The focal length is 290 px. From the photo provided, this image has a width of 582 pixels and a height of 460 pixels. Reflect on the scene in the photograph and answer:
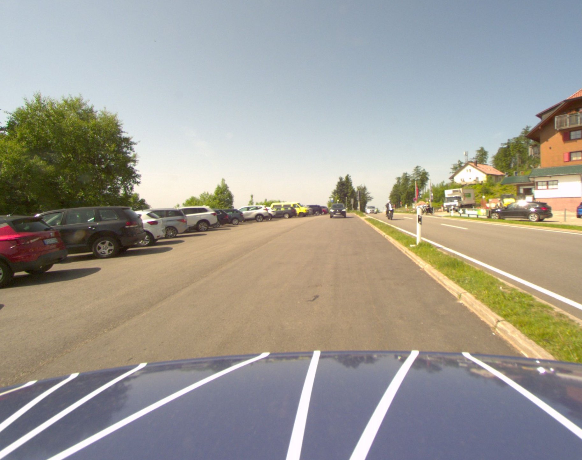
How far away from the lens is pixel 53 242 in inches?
303

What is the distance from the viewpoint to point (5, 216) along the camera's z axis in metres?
13.8

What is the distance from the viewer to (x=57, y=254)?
307 inches

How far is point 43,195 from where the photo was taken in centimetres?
1569

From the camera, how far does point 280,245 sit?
38.0 feet

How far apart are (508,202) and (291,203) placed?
31946 mm

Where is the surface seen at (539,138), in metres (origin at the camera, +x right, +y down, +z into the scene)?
(38.30, -13.95, 40.13)

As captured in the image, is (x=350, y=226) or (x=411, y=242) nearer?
(x=411, y=242)

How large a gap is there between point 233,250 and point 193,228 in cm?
891

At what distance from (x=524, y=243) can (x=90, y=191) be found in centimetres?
2312

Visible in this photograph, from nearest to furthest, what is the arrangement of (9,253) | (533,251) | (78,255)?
(9,253) → (533,251) → (78,255)

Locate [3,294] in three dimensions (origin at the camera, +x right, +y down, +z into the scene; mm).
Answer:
(-6019, 1320, 6903)

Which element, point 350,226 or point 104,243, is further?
point 350,226

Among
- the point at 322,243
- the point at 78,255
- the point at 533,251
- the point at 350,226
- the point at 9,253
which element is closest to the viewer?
the point at 9,253

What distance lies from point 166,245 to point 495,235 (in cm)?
1505

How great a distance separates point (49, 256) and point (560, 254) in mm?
13437

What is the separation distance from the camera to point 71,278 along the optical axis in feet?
26.4

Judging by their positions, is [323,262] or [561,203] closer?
[323,262]

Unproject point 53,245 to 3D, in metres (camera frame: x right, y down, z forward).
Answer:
(-5.70, 0.35, 7.67)

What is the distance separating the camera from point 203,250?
37.5 ft

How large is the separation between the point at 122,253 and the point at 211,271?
5821 mm

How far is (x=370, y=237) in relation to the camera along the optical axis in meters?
13.3

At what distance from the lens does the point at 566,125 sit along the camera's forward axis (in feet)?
113
